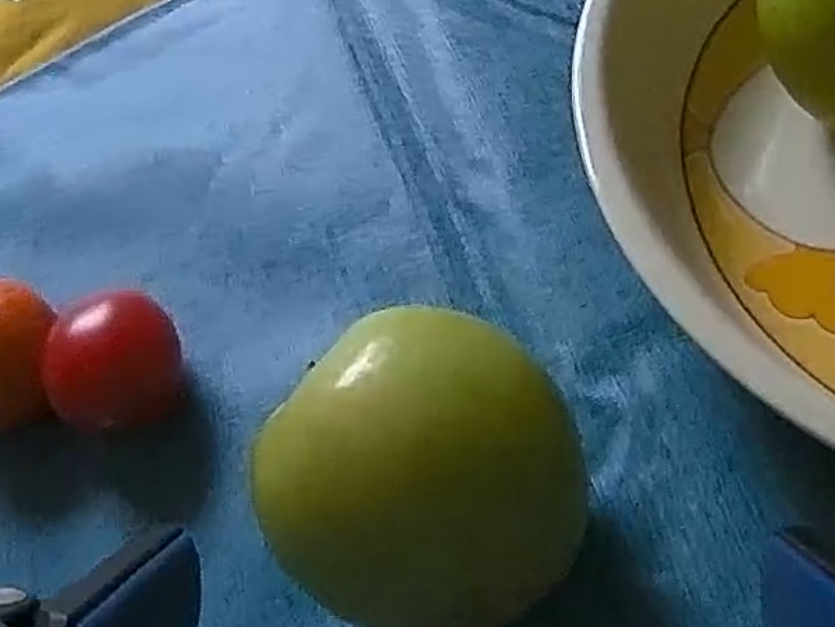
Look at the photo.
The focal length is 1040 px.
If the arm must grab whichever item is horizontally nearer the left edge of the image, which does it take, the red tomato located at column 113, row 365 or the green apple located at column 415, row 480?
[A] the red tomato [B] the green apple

A

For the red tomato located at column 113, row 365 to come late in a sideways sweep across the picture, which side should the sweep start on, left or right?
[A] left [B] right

B

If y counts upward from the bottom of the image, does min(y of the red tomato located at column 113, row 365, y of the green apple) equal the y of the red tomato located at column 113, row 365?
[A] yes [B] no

B

